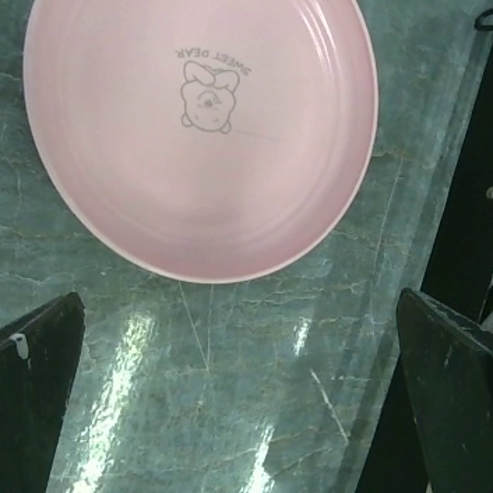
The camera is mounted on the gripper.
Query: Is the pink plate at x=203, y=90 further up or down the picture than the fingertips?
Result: up
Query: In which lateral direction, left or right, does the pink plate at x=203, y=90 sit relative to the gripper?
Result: left
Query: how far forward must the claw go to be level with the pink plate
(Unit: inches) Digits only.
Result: 6.8
